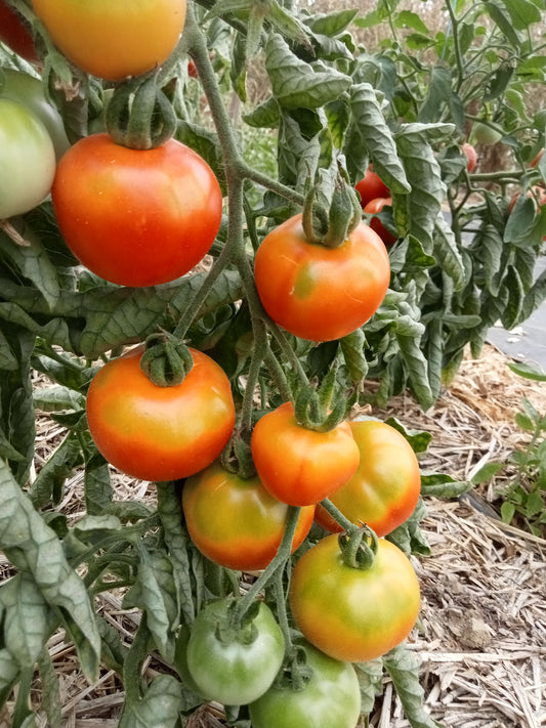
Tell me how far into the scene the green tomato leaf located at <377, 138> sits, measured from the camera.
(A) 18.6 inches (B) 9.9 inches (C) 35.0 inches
(A)
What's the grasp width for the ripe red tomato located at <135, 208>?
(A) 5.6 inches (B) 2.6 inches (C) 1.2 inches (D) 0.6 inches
(B)
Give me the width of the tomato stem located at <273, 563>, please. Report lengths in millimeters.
6 millimeters
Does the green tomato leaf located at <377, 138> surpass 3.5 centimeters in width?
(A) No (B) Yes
(A)
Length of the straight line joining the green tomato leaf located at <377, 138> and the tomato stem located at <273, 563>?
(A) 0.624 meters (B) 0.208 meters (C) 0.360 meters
(B)
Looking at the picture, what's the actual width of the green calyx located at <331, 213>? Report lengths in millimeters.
23 millimeters
